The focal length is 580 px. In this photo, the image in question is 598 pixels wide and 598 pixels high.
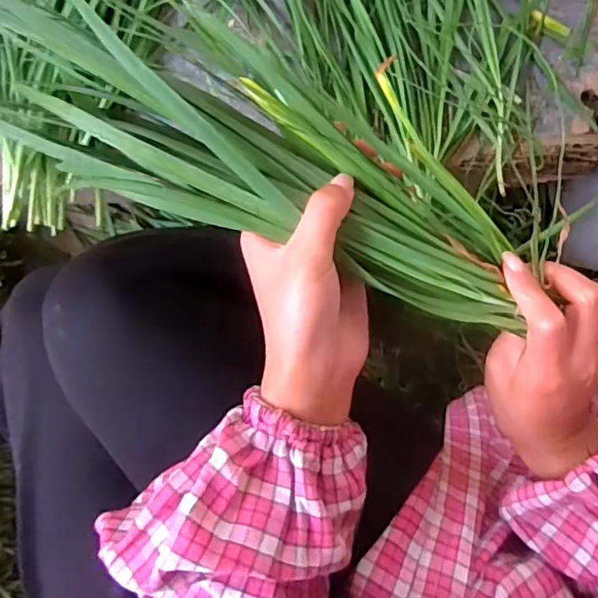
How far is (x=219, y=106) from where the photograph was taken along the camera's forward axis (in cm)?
26.3

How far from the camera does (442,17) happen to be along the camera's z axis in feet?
1.456

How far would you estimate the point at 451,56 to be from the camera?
0.440m

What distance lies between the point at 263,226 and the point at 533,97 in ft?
0.986

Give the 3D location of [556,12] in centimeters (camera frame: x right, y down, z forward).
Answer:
(21.7, -24.0, 43.1)

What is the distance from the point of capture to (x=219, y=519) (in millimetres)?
253

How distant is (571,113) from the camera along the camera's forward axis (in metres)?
0.430

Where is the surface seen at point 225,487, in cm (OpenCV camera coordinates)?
(-2.8, 7.4, 25.4)

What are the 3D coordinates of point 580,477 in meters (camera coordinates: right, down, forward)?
(0.137, 0.084, 0.278)

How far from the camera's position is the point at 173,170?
0.261 m

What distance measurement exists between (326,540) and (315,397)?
0.058 metres

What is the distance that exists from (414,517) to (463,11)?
15.19 inches

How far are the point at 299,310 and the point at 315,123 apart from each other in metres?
0.086

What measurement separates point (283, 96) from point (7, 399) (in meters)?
0.292

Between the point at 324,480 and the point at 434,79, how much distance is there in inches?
12.58

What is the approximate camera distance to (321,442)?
269 mm

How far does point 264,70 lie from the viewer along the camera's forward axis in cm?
25.3

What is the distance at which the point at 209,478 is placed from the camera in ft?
0.833
